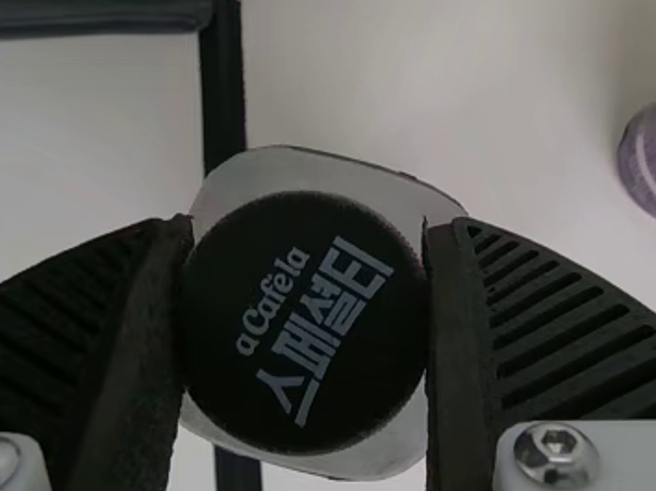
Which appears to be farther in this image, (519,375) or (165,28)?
(165,28)

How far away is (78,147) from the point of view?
31.0 cm

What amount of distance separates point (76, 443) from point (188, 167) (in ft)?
0.805

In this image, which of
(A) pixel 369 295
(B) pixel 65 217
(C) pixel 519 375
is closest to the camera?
(C) pixel 519 375

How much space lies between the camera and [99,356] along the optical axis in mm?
87

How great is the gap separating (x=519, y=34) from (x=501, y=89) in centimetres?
2.9

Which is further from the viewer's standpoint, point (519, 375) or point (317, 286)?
point (317, 286)

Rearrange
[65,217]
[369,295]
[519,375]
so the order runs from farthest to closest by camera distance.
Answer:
1. [65,217]
2. [369,295]
3. [519,375]

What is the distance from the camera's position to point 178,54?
31.6 centimetres

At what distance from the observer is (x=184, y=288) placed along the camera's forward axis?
0.108 metres

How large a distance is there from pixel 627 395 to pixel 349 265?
4.2cm

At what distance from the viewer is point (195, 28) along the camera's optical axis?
0.314 m

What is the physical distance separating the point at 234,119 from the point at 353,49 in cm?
6.2

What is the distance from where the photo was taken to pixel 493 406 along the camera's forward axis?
7.8 centimetres

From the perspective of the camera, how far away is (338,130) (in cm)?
31.6

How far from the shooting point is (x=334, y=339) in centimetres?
10.5

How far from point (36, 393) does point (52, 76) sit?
0.262 metres

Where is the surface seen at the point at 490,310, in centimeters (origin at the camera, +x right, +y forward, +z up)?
(2.1, 9.4, -0.8)

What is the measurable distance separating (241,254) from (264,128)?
216mm

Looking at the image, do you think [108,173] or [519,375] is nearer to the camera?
[519,375]

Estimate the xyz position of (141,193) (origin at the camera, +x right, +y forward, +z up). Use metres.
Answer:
(-0.078, 0.309, 0.022)

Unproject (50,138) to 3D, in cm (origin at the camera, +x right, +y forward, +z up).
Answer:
(-11.7, 30.9, 4.6)

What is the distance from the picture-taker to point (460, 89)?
321 mm
